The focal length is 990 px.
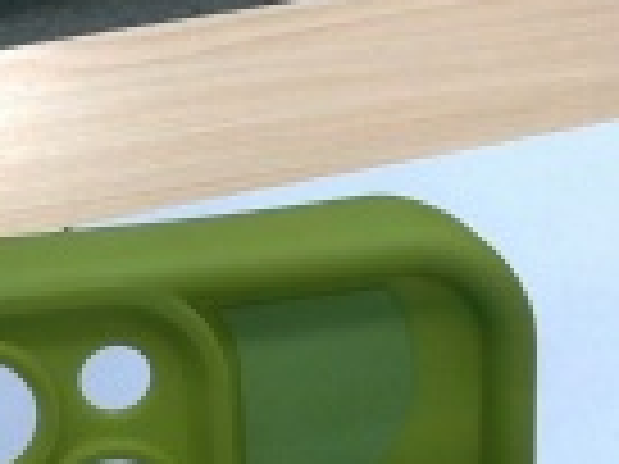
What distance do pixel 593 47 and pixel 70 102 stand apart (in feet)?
0.62

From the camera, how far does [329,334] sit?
109 millimetres

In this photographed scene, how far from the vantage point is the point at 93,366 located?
0.341 ft

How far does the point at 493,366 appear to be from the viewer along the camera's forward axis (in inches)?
4.52

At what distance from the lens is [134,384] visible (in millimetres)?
105

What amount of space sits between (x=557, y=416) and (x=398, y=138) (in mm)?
112

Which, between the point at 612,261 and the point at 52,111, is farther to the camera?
the point at 52,111

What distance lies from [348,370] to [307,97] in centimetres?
23.6

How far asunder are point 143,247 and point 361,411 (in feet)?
0.10

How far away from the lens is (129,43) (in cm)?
34.8

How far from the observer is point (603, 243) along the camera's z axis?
11.34 inches

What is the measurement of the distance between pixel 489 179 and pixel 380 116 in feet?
0.18

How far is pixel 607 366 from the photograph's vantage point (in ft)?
0.86

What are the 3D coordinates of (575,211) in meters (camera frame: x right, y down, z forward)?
(0.072, -0.007, 0.294)

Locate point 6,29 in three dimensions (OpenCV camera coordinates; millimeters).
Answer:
(-405, -271, 1266)

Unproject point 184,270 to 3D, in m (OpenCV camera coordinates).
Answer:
(-0.013, 0.004, 0.102)

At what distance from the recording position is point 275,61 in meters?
0.35

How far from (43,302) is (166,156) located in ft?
0.72

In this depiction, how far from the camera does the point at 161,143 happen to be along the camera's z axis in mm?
318
